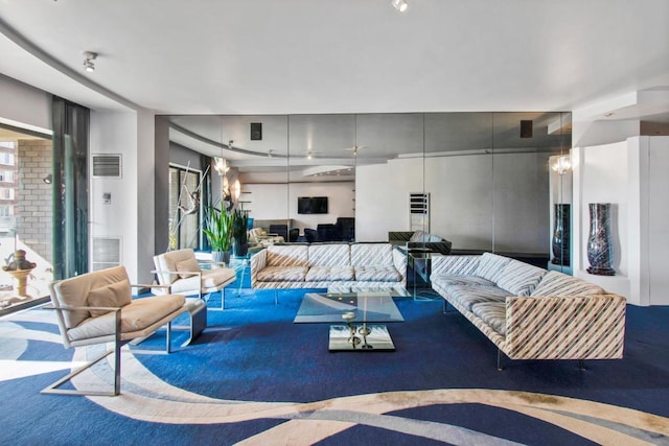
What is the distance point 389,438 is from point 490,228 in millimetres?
4446

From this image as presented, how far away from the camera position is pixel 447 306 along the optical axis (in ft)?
14.2

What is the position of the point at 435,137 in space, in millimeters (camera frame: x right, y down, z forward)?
(1710, -1453, 5301)

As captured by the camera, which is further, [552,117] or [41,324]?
[552,117]

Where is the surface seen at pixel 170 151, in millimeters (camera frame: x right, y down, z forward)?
(-2805, -1219, 5363)

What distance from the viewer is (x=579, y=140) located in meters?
5.15

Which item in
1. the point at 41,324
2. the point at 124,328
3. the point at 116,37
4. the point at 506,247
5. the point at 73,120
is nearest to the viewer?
the point at 124,328

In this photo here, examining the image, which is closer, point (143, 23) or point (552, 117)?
point (143, 23)

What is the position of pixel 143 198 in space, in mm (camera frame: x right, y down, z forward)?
(-3050, -384, 5000)

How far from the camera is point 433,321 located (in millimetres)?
3791

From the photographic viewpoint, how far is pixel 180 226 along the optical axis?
5.61 meters

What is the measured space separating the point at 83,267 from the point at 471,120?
6612 millimetres

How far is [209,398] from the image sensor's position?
87.5 inches

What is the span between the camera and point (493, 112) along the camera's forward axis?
5.17m

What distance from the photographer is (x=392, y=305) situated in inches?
133

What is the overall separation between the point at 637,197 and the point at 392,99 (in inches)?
146

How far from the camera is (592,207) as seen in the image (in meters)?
4.77

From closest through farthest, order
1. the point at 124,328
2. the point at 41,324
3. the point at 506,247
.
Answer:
the point at 124,328, the point at 41,324, the point at 506,247

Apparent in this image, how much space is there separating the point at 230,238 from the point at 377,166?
2.82m

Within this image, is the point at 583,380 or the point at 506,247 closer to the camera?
the point at 583,380

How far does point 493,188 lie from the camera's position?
5371mm

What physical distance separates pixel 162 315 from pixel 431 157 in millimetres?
4536

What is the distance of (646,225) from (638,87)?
1871 mm
